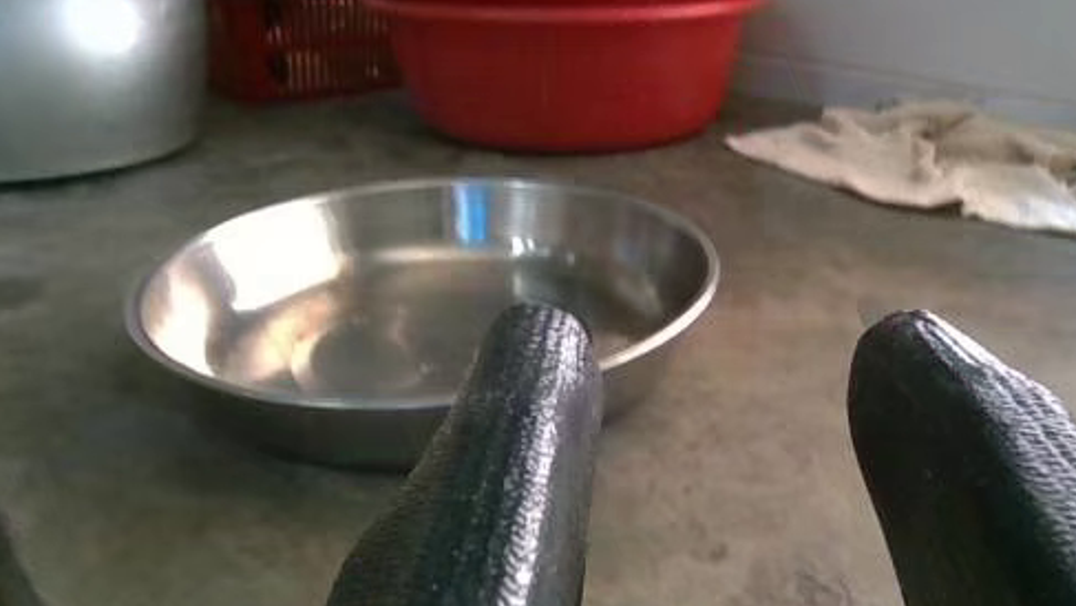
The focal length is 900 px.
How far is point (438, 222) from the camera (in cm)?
36.6
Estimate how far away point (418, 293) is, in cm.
34.3
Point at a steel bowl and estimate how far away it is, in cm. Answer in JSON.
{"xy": [328, 317], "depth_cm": 32.5}
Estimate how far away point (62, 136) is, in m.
0.466
